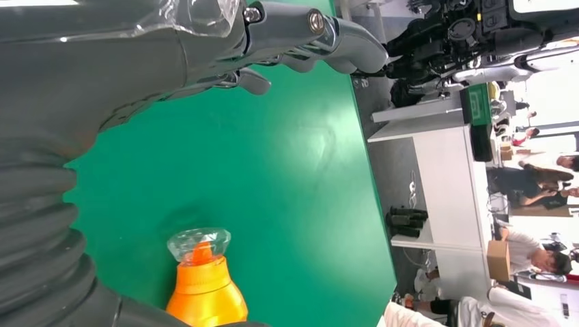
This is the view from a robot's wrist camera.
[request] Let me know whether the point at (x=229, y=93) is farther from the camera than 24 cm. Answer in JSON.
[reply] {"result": true}
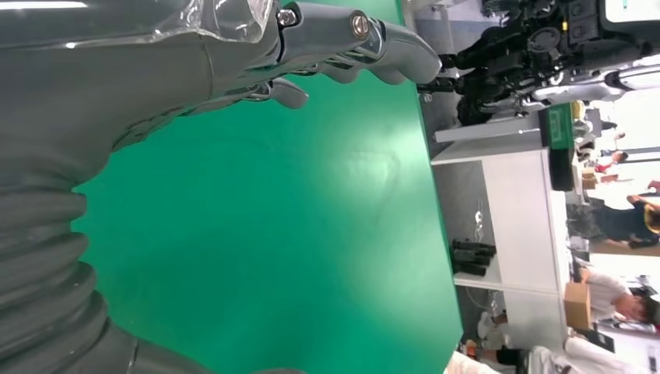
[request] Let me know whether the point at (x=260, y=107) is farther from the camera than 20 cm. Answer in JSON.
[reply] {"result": true}
